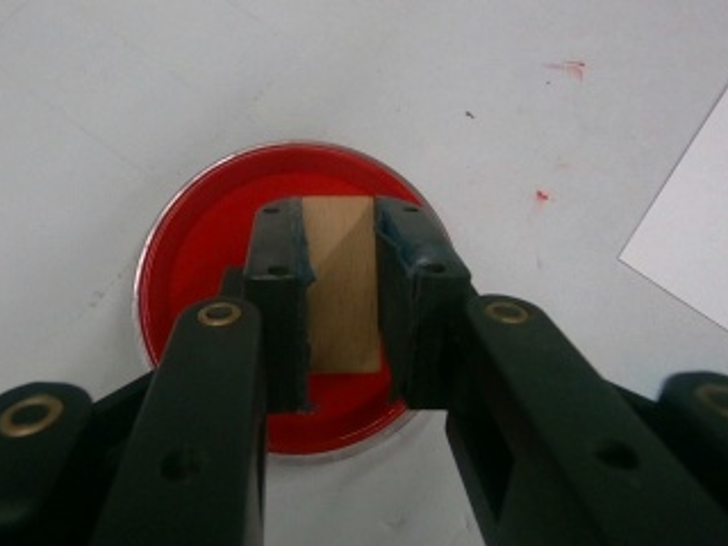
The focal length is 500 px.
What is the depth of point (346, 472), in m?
0.12
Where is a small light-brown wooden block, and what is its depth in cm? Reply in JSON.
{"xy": [340, 230], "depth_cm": 10.3}
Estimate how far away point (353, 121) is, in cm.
14.4
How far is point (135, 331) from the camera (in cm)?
13.1
